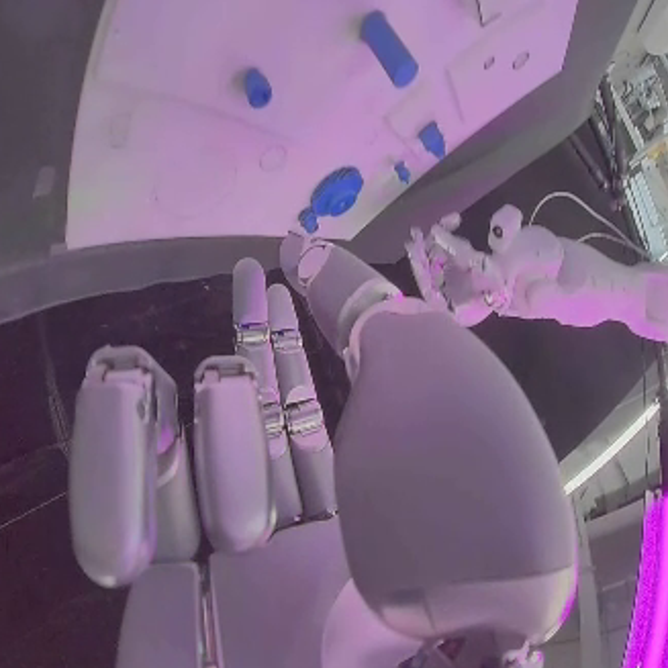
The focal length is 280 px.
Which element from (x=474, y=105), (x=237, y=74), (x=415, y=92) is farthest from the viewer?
(x=474, y=105)

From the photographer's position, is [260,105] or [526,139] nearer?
[260,105]

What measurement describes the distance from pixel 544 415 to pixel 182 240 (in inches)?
44.96

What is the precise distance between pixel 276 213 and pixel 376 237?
0.306 metres

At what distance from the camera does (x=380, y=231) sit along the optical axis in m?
0.528

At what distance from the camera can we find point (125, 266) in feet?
0.698

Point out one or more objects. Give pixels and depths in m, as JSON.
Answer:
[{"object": "knob", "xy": [336, 191], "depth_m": 0.279}]

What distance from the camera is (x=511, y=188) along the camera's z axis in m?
0.623

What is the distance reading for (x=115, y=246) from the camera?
7.26 inches

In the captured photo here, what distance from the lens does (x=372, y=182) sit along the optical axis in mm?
334

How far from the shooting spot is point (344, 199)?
0.292 metres

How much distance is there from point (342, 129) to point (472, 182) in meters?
0.439

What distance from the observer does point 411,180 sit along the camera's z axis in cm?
37.8

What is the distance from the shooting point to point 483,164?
0.451 m

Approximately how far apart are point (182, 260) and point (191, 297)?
2.034 feet

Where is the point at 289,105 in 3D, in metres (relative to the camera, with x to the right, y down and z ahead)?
(-0.034, -0.131, 0.173)

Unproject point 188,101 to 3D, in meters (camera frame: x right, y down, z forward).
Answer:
(-0.086, -0.110, 0.130)

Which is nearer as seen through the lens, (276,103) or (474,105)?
(276,103)
